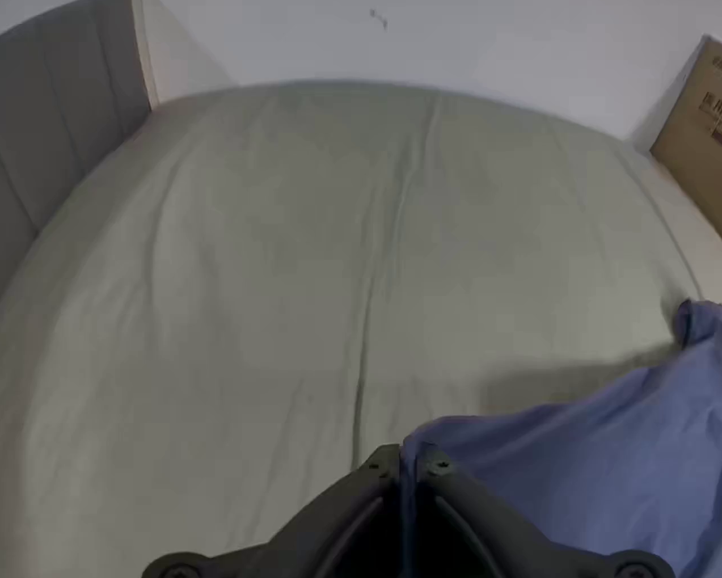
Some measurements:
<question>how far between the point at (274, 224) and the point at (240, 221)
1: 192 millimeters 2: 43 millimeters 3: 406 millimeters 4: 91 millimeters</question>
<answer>2</answer>
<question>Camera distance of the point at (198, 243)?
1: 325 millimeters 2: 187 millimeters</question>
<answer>1</answer>
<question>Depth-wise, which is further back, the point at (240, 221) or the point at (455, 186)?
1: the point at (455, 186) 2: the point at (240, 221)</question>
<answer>1</answer>
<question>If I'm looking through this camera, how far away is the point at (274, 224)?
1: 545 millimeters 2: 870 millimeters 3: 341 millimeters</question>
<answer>3</answer>
